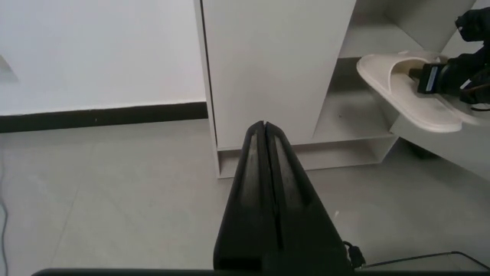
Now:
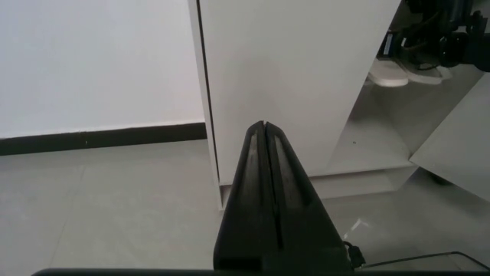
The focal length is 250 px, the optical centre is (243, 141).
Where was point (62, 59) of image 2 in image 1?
[77, 40]
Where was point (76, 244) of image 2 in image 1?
[89, 208]
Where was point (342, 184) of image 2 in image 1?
[330, 156]
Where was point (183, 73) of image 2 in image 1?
[185, 54]
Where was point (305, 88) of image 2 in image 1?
[289, 55]
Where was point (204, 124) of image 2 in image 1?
[205, 106]
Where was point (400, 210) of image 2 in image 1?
[382, 179]
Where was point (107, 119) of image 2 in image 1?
[115, 98]
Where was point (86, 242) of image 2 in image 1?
[98, 206]
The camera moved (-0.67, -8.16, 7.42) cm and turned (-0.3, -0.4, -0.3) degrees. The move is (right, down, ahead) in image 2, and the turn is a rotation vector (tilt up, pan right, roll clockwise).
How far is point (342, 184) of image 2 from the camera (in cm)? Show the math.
Same point in image 1: (330, 156)
Lens distortion: small
Without the rotation = (330, 156) rotated by (0.3, 0.4, 0.3) degrees = (332, 155)
Parallax in y = 155 - 184 = -29 px
Pixels from centre = 155 - 141 = 14 px
Depth = (focal length * move down - pixels from centre * move ahead) / parallax = (250 * (-8.16) - 14 * 7.42) / (-29) = (-2040 - 103.88) / (-29) = -2143.88 / (-29) = 73.9 cm
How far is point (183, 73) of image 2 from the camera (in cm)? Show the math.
Same point in image 1: (185, 54)
Lens distortion: small
Without the rotation = (185, 54) rotated by (0.3, 0.4, 0.3) degrees = (187, 52)
Parallax in y = 52 - 73 = -21 px
Pixels from centre = 52 - 141 = -89 px
Depth = (focal length * move down - pixels from centre * move ahead) / parallax = (250 * (-8.16) - (-89) * 7.42) / (-21) = (-2040 - (-660.38)) / (-21) = -1379.62 / (-21) = 65.7 cm
